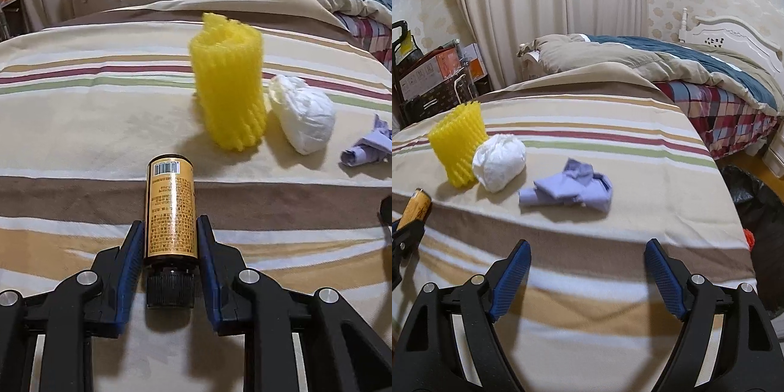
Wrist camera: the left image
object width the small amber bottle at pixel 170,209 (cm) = 2
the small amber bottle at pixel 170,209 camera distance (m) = 0.11
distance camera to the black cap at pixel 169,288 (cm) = 10
